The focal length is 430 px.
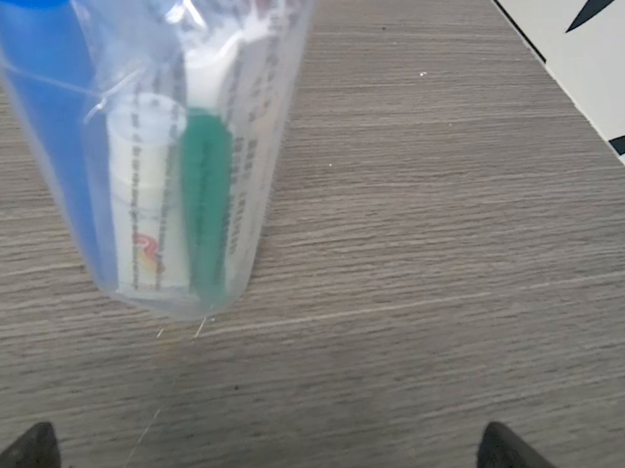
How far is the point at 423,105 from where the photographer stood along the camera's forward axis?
10.19 inches

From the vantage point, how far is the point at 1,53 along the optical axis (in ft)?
0.23

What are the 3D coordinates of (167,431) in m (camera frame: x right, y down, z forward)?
(-0.047, 0.058, 0.138)

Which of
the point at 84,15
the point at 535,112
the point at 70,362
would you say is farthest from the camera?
the point at 535,112

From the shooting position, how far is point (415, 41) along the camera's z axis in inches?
11.75

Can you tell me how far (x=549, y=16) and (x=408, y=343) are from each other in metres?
0.35

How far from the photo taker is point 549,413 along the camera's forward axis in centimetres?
17.0

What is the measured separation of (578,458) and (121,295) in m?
0.17

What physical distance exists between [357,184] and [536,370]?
102 mm

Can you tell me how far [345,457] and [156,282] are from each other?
80 mm

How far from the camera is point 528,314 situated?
192 mm

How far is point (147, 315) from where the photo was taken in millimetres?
154

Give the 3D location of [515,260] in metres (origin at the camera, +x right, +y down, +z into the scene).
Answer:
(0.092, 0.010, 0.207)

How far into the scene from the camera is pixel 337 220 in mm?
197

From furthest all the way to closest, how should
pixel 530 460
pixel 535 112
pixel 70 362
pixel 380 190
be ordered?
1. pixel 535 112
2. pixel 380 190
3. pixel 70 362
4. pixel 530 460

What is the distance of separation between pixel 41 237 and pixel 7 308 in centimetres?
2.8

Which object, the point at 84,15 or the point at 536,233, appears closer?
the point at 84,15

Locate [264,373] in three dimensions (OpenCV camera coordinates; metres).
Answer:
(-0.017, 0.045, 0.153)

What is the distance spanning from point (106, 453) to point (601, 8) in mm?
420

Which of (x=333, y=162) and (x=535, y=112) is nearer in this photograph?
(x=333, y=162)

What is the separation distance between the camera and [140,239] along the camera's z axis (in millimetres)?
113

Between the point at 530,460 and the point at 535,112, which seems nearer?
the point at 530,460

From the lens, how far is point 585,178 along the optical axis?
25.2cm
